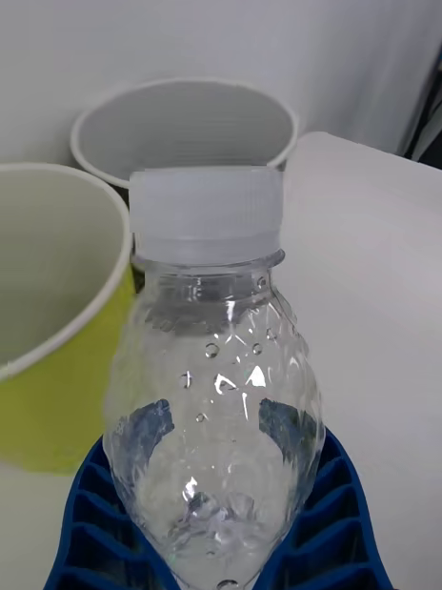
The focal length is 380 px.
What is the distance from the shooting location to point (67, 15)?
0.31 m

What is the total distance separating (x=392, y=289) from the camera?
0.52 m

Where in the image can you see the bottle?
(216,389)

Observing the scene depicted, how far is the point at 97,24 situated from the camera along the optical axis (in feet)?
1.09

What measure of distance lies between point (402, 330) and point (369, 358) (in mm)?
66

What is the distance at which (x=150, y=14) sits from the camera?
1.210 ft

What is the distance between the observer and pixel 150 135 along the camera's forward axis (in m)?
0.41

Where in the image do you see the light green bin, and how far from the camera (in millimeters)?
(50,370), 206 millimeters

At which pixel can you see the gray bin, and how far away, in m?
[183, 123], 0.427 m

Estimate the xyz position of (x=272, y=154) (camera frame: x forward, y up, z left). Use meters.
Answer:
(0.392, 0.147, -0.054)

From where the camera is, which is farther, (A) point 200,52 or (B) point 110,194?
(A) point 200,52

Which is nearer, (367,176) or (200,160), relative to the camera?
(200,160)

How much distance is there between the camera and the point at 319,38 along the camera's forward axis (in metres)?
0.60

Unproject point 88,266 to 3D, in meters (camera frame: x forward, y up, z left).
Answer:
(0.349, 0.027, 0.124)

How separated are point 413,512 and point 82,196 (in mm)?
409

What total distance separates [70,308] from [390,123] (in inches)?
39.57

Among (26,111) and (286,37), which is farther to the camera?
(286,37)

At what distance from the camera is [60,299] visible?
0.39 metres

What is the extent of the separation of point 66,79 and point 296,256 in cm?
36.8

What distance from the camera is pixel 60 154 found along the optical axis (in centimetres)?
36.0
